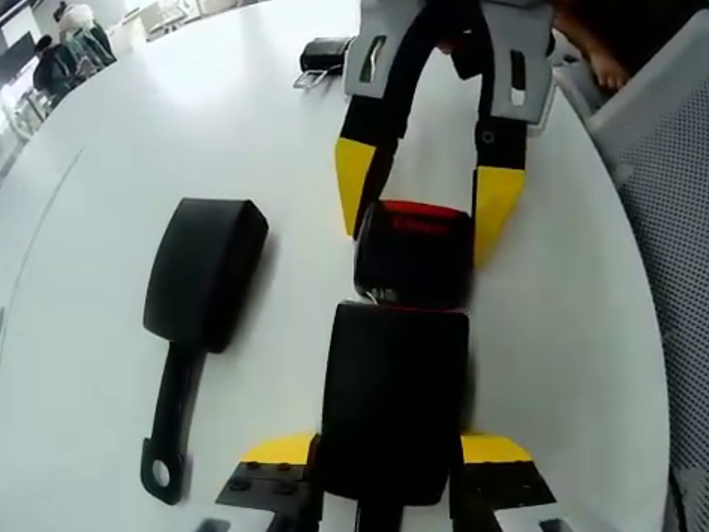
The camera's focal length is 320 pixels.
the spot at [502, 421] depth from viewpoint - 0.111 metres.
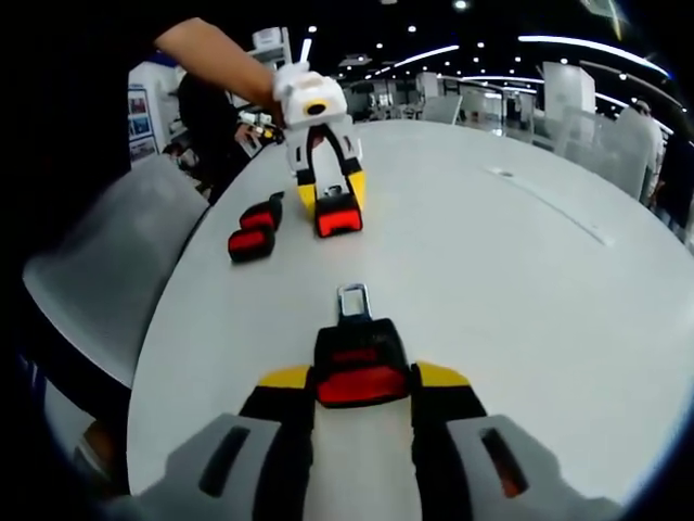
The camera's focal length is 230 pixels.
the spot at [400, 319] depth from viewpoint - 0.156 metres.
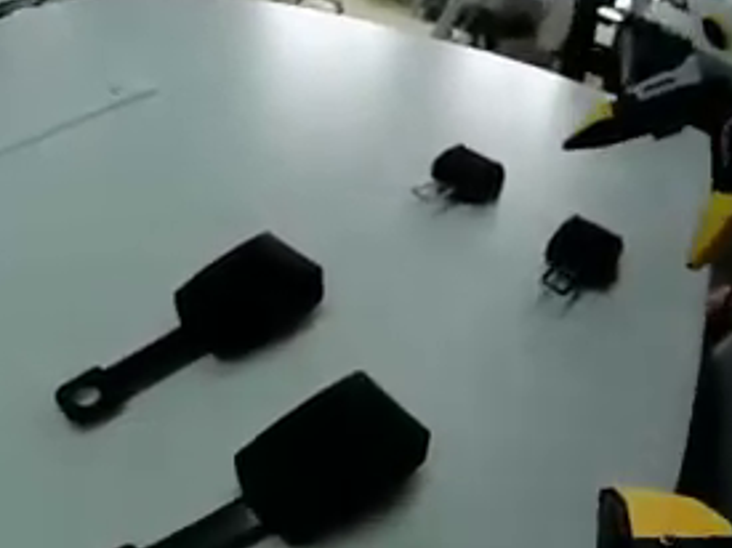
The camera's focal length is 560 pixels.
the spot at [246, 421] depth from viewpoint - 0.262 metres.
